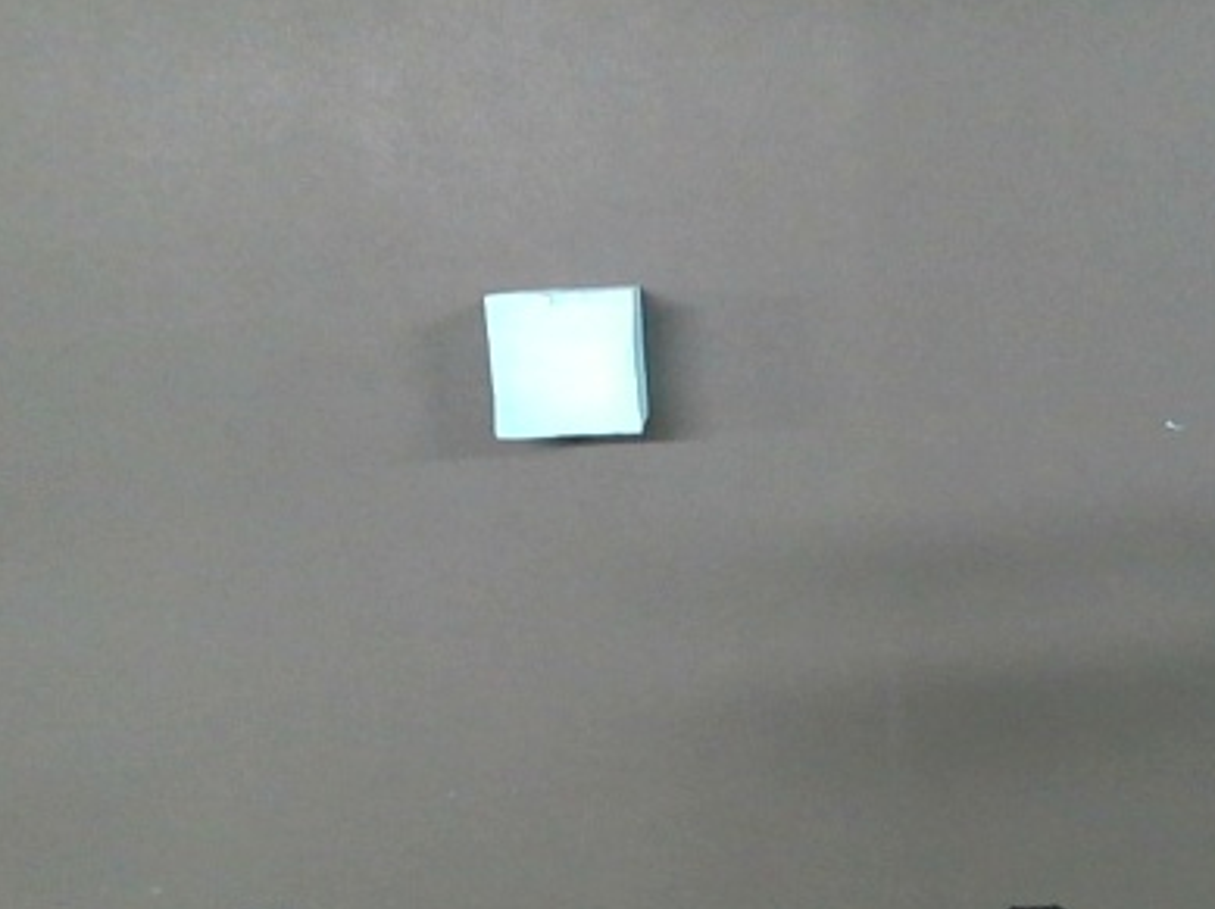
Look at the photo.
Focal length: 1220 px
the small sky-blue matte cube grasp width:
6.2 centimeters
